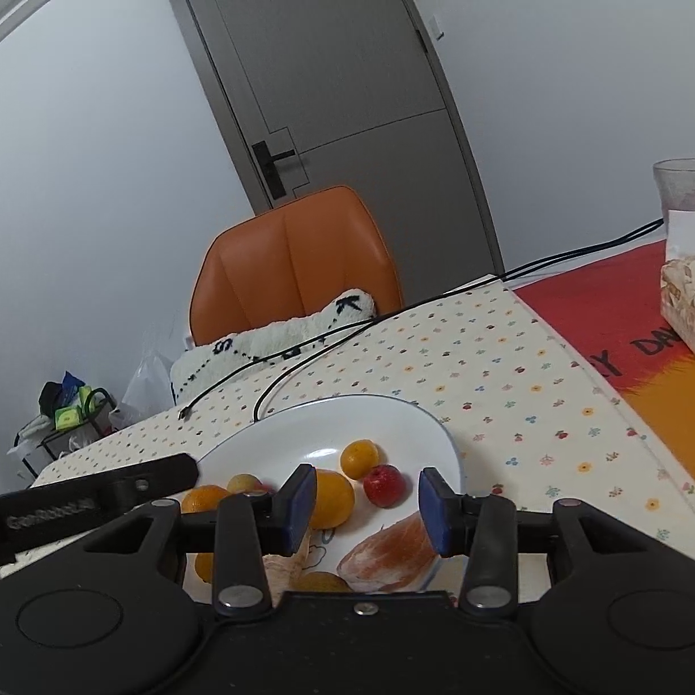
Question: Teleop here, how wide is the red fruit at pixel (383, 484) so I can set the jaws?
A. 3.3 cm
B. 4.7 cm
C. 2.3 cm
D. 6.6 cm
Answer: C.

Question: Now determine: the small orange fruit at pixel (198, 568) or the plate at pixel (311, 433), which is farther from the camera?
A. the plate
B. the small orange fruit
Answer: A.

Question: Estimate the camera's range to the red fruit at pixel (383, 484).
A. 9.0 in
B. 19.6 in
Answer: A.

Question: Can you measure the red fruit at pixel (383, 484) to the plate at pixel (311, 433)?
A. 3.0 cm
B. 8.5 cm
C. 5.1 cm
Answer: B.

